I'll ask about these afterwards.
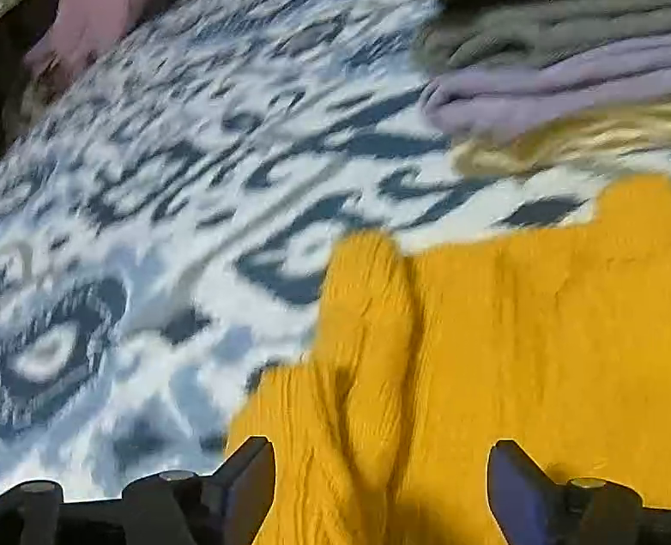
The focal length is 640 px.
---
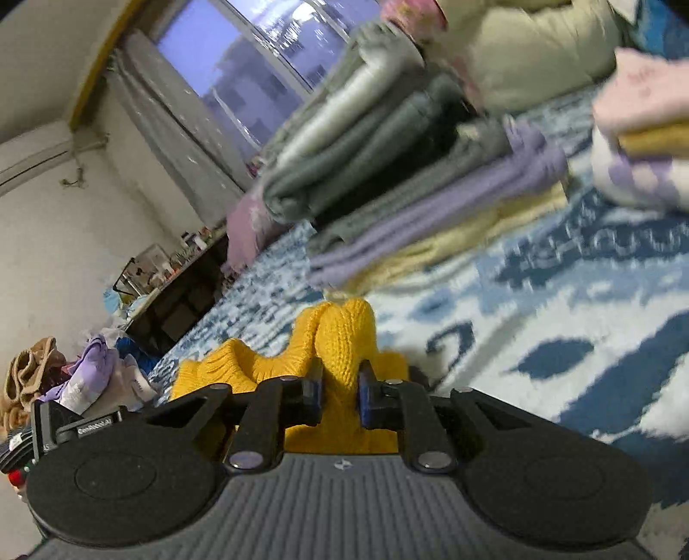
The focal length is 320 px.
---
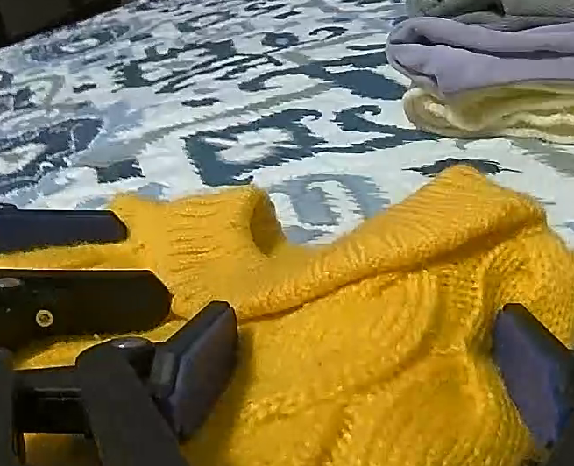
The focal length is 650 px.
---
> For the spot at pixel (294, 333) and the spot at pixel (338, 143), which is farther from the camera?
I think the spot at pixel (338, 143).
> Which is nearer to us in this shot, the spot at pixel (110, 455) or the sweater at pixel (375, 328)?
It looks like the spot at pixel (110, 455) is nearer.
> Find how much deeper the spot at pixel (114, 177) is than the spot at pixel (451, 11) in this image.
Approximately 62 mm.
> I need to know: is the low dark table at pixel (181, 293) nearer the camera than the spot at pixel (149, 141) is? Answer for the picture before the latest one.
no
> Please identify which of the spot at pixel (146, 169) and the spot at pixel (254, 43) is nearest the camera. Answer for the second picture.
The nearer one is the spot at pixel (254, 43).
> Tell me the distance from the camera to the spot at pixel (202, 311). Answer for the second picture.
Somewhere near 2212 mm.
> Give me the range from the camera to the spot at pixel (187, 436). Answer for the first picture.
Depth: 294 mm.
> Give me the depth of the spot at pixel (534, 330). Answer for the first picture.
The depth is 235 mm.
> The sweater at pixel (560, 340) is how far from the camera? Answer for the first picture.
Around 208 mm.
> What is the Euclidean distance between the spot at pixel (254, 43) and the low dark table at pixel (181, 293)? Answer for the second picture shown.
The distance is about 1743 mm.
